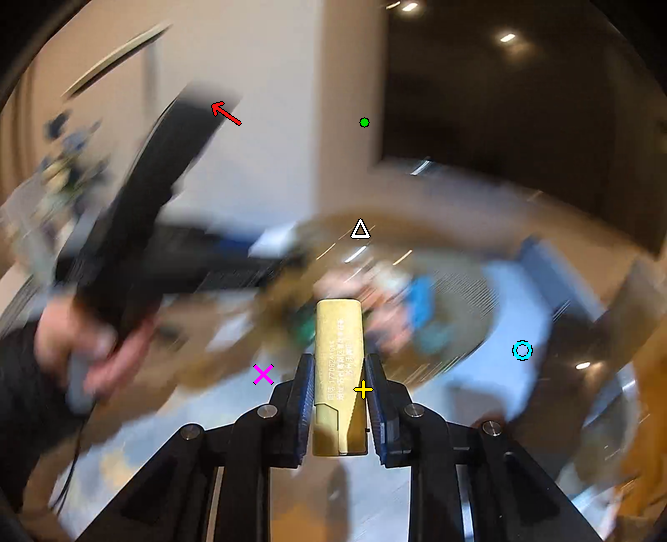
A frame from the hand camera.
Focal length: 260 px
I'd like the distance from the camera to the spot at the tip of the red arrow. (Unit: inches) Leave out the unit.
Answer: 3.6
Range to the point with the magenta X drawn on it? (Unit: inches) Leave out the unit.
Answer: 9.9
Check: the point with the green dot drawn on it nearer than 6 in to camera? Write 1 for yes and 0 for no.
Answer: 0
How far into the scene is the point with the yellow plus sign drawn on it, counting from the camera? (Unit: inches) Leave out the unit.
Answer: 4.2
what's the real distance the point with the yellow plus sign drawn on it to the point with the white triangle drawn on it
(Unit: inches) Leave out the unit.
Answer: 11.8
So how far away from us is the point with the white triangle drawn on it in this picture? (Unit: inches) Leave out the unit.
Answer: 14.6
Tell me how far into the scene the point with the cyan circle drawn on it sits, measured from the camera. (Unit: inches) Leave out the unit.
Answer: 11.2
